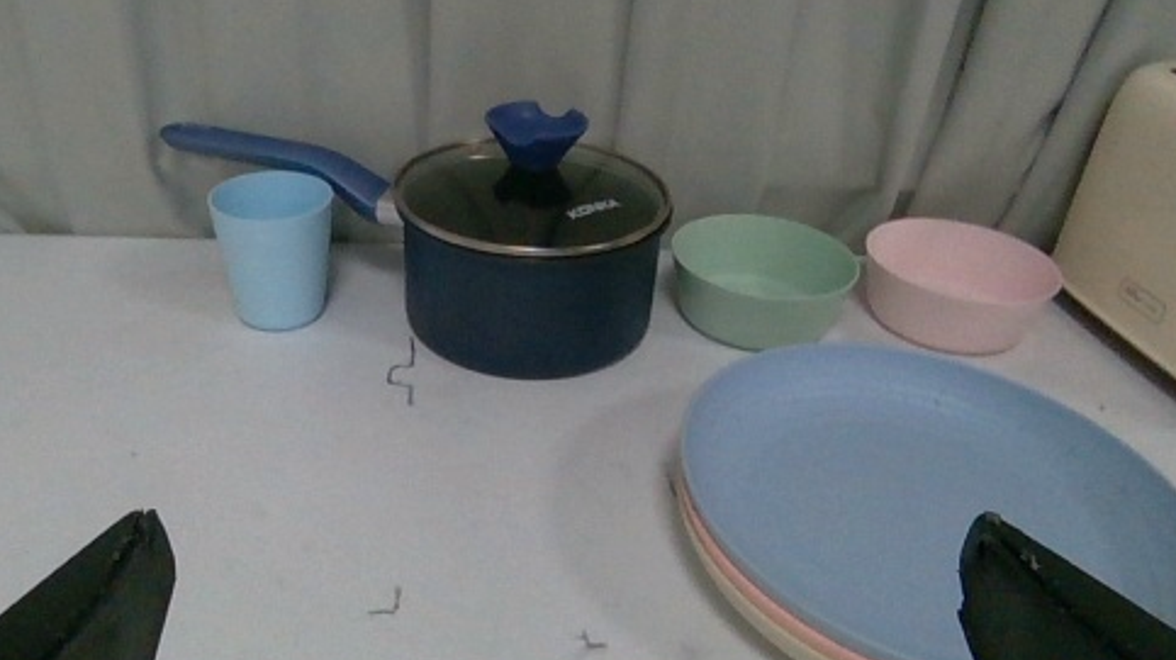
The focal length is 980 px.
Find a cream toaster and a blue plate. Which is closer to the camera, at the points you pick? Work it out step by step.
Cream toaster: pixel (1148, 239), depth ~ 59.1 cm
Blue plate: pixel (843, 466), depth ~ 49.2 cm
Compare the depths: 49.2 < 59.1
Closer to the camera: blue plate
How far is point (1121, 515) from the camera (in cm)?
44.0
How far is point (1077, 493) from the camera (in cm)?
46.1
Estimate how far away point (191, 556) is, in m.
0.45
